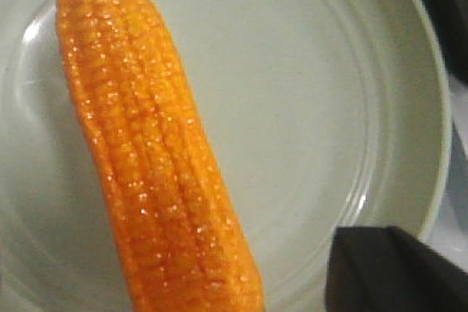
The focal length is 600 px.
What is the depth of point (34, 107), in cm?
21.9
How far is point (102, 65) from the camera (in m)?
0.20
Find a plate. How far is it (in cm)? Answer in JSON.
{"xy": [299, 26], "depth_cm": 23.9}
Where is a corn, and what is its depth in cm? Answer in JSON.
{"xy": [190, 273], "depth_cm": 17.7}
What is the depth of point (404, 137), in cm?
22.0
